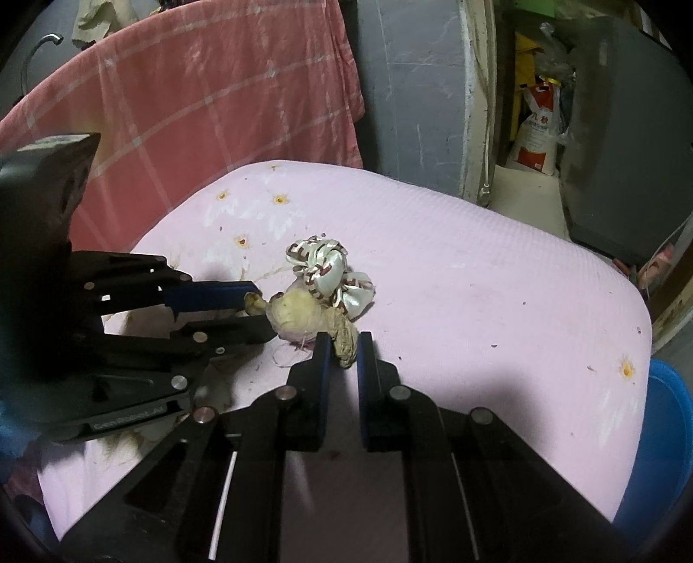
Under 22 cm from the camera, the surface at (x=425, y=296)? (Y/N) Y
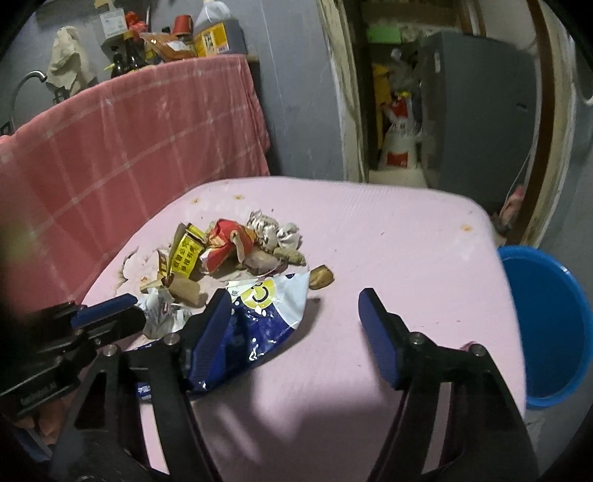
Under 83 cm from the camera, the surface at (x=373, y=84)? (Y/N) N
